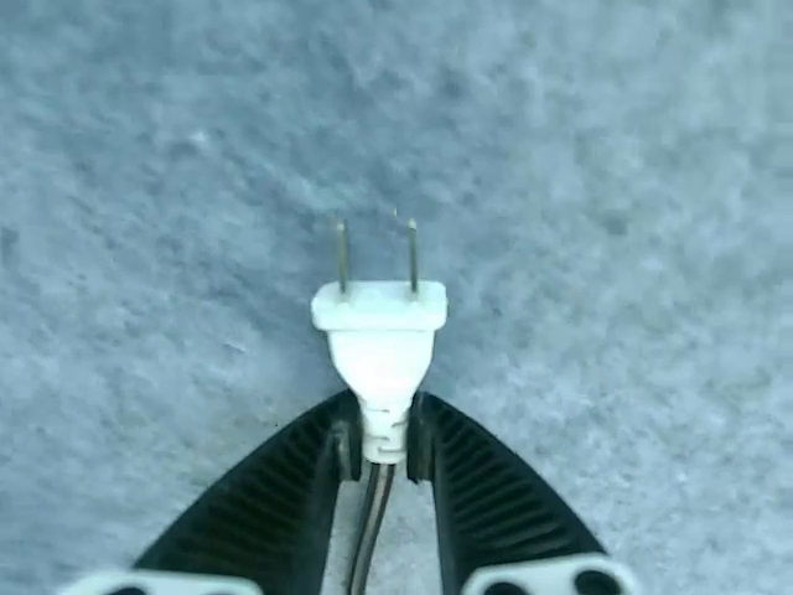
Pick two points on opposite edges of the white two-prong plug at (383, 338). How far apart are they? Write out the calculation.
Actual span ≈ 2.4 cm
Edges: (312, 318), (432, 353)
Span in the image = √((432 - 312)² + (353 - 318)²) = 125 px
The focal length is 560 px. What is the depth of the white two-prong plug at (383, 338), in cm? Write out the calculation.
Distance = focal length · actual span / span in the image = 560 · 2.4 / 125 = 10.8 cm
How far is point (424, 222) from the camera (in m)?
0.102
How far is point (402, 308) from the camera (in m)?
0.102
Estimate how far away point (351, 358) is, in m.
0.105
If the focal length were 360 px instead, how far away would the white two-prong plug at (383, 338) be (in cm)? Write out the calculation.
Distance = focal length · actual span / span in the image = 360 · 2.4 / 125 = 6.9 cm
